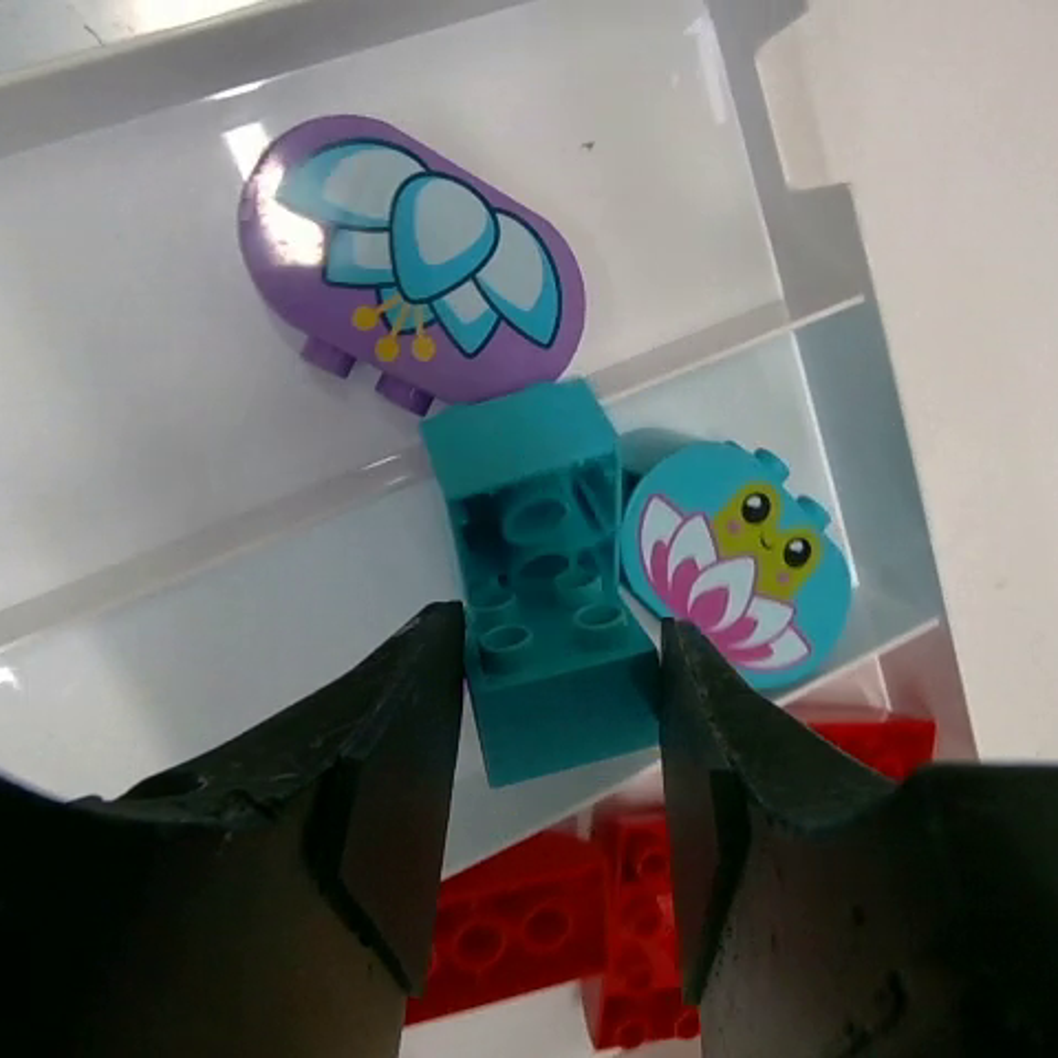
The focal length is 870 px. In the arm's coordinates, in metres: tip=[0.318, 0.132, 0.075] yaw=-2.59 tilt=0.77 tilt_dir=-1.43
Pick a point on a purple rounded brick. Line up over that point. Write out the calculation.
Purple rounded brick: at (408, 254)
Going straight down, the gripper lands at: (559, 633)
Offset right in the image ≈ -0.020 m
Offset up in the image ≈ 0.064 m
Image right, in the arm's axes = (cos(yaw), sin(yaw)) = (cos(-2.59), sin(-2.59)) = (-0.852, -0.524)
Image up, in the arm's axes = (-sin(yaw), cos(yaw)) = (0.524, -0.852)
Move = offset right × image right + offset up × image up = -0.020 × (-0.852, -0.524) + 0.064 × (0.524, -0.852) = (0.051, -0.044) m
Target = tip + move = (0.318, 0.132) + (0.051, -0.044) = (0.369, 0.088) m
Distance to move = √(0.051² + (-0.044)²) = 0.067 m
Lined up before the move (within 0.02 m)? 0.067 ≥ 0.02, so no
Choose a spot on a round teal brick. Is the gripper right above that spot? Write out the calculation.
Round teal brick: at (739, 563)
Going straight down, the gripper lands at: (559, 633)
Offset right in the image ≈ 0.049 m
Offset up in the image ≈ 0.004 m
Image right, in the arm's axes = (cos(yaw), sin(yaw)) = (cos(-2.59), sin(-2.59)) = (-0.852, -0.524)
Image up, in the arm's axes = (-sin(yaw), cos(yaw)) = (0.524, -0.852)
Move = offset right × image right + offset up × image up = 0.049 × (-0.852, -0.524) + 0.004 × (0.524, -0.852) = (-0.040, -0.029) m
Target = tip + move = (0.318, 0.132) + (-0.040, -0.029) = (0.278, 0.103) m
Distance to move = √((-0.040)² + (-0.029)²) = 0.049 m
Lined up (within 0.02 m)? 0.049 ≥ 0.02, so no
